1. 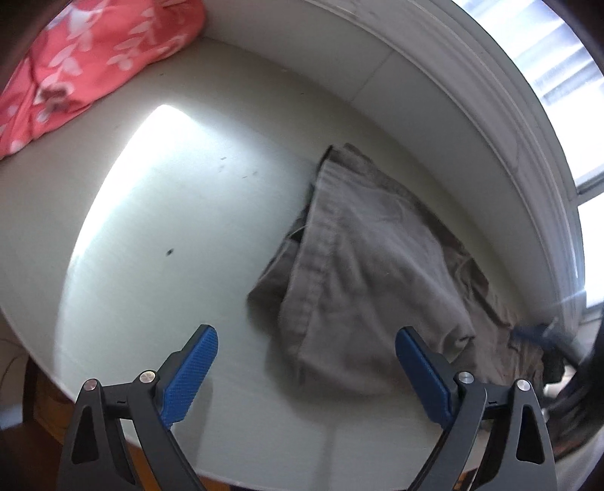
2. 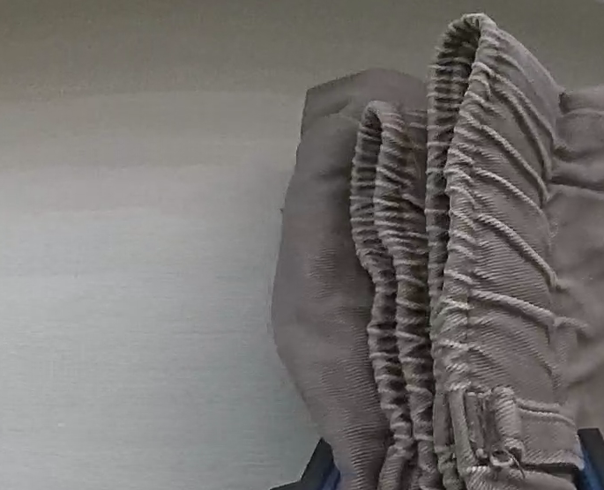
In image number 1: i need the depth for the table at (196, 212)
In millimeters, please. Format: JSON {"result_mm": 153}
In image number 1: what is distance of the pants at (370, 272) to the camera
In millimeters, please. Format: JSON {"result_mm": 149}
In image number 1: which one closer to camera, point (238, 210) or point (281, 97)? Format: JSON {"result": "point (238, 210)"}
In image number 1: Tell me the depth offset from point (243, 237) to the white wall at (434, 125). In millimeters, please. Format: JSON {"result_mm": 83}
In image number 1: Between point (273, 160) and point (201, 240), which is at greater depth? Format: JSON {"result": "point (273, 160)"}
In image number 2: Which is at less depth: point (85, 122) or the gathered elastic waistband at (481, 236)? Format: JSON {"result": "gathered elastic waistband at (481, 236)"}
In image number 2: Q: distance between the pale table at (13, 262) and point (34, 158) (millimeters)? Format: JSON {"result_mm": 39}
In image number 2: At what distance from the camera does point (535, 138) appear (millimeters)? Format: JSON {"result_mm": 118}
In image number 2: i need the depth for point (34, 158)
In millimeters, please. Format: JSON {"result_mm": 184}
